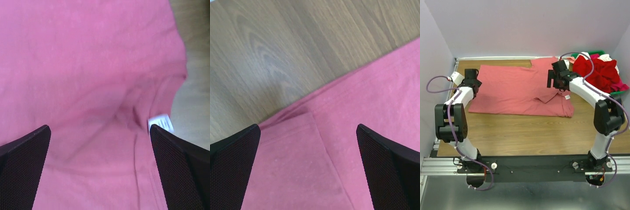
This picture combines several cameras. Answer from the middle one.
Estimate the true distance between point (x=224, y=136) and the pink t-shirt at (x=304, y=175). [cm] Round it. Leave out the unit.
11

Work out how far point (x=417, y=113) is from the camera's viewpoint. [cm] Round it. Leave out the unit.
27

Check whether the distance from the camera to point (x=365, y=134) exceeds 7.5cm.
Yes.

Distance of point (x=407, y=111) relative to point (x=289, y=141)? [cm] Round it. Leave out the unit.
18

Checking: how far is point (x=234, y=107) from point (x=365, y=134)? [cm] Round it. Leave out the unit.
15

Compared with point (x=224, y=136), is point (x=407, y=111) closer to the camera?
No.

